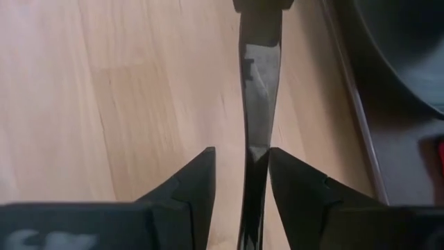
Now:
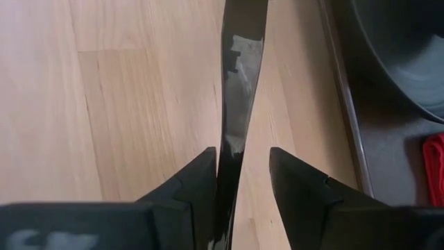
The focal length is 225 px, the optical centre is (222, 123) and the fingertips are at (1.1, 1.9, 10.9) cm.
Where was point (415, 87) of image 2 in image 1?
[426, 87]
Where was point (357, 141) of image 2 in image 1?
[368, 143]
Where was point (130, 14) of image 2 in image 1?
[139, 31]
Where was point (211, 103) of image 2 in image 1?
[220, 112]
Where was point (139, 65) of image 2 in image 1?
[149, 79]
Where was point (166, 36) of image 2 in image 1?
[174, 50]
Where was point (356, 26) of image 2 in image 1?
[362, 29]
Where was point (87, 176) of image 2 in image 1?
[100, 180]
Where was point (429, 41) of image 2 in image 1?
[438, 40]
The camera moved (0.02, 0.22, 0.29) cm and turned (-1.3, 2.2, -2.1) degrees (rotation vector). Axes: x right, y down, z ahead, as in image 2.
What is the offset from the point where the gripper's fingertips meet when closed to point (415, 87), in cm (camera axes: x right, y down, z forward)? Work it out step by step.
In image 1: (426, 87)
Lens distortion: small
Without the rotation = (426, 87) rotated by (1.3, -2.2, 2.1) degrees = (413, 90)
Disparity in y = 90 − 87 = 3 px, too small to triangulate
Estimated depth ≈ 21.1 cm
Right of the camera ≈ 18.3 cm
Down from the camera ≈ -3.4 cm
From the fingertips = (right, down, depth) − fingertips = (18.3, -3.4, 21.1) − (1.1, 1.9, 10.9) = (17.2, -5.3, 10.2) cm
If I closed now, would that point be between the fingertips? no
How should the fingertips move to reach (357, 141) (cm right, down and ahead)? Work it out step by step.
In image 1: (368, 143)
Lens distortion: small
Without the rotation = (368, 143) rotated by (1.3, -2.2, 2.1) degrees = (355, 142)
Disparity in x = 355 − 357 = -2 px, too small to triangulate
Estimated depth ≈ 17.1 cm
Right of the camera ≈ 10.4 cm
Down from the camera ≈ 1.3 cm
From the fingertips = (right, down, depth) − fingertips = (10.4, 1.3, 17.1) − (1.1, 1.9, 10.9) = (9.3, -0.6, 6.2) cm
If I closed now, would that point be between the fingertips? no
